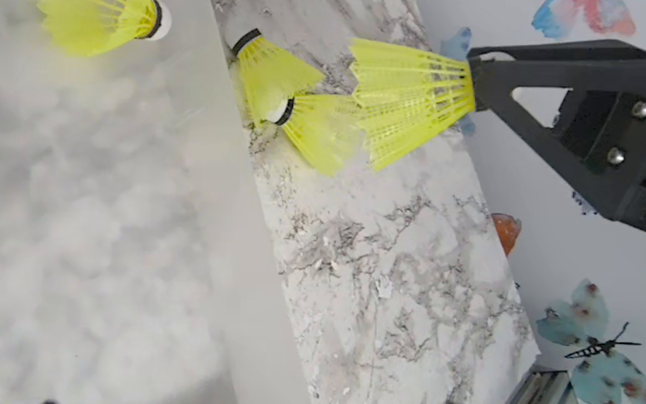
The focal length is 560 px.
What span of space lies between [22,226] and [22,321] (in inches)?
1.63

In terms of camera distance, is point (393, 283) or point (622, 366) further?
point (622, 366)

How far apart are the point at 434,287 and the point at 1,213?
0.422 meters

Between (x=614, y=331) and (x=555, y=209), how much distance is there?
0.478 ft

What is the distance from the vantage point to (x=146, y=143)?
0.334 m

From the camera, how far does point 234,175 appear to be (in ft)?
1.083

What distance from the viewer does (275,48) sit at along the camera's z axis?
1.358 ft

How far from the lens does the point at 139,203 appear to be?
321mm

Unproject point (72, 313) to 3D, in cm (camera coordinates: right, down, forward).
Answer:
(-12.6, 5.1, 27.5)

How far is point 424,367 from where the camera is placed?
527 mm

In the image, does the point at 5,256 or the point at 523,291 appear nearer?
the point at 5,256

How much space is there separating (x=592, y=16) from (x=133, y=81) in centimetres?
59.4

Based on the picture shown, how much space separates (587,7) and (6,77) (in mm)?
673

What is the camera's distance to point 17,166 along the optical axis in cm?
26.5

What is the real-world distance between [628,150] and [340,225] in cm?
26.7

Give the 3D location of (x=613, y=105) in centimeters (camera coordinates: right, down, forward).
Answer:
(11.8, -4.0, 24.8)

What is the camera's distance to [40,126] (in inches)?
10.99

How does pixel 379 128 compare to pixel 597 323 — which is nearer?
pixel 379 128

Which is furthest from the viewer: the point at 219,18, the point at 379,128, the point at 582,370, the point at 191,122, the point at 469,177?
the point at 582,370

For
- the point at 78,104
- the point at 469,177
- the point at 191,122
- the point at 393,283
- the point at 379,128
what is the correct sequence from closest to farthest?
1. the point at 379,128
2. the point at 78,104
3. the point at 191,122
4. the point at 393,283
5. the point at 469,177

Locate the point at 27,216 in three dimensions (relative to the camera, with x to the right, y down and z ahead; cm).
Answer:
(-14.7, 0.7, 26.4)

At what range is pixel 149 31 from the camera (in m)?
0.326

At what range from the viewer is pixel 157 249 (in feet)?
1.067
